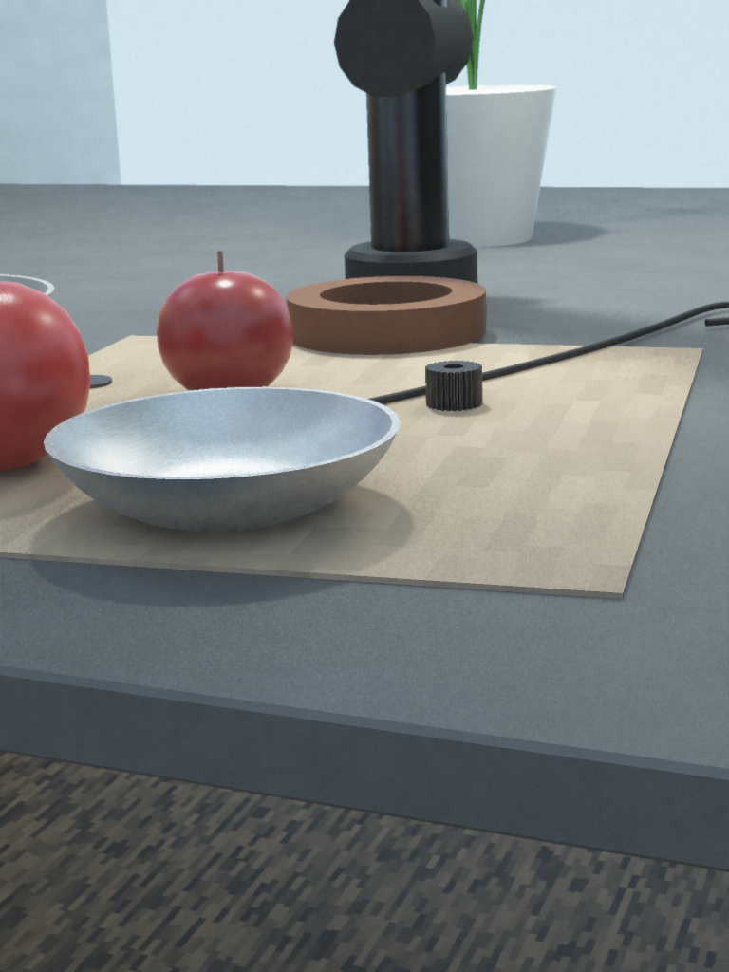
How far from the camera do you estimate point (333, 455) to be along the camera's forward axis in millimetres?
593

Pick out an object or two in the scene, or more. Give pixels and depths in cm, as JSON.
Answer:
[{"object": "bowl", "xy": [223, 448], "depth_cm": 61.3}]

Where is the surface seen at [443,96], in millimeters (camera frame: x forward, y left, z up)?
(944, -49, 242)

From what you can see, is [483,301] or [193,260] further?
[193,260]

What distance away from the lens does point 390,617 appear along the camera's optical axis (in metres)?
0.466

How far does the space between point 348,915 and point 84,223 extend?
74.4 centimetres

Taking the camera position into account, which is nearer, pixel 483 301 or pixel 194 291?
pixel 194 291

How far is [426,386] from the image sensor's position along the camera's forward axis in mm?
706

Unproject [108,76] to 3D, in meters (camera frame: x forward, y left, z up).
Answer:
(5.537, 0.931, 1.490)

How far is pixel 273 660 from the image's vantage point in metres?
0.438

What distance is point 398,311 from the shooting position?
0.816 meters

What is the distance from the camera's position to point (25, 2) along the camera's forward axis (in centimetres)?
499.6

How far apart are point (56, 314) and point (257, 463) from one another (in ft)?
0.333

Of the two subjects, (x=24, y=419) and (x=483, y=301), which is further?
(x=483, y=301)

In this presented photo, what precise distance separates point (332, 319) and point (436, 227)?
0.537ft

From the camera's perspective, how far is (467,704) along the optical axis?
0.405 meters

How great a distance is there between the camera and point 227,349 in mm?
705

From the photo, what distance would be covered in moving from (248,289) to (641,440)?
0.200 metres
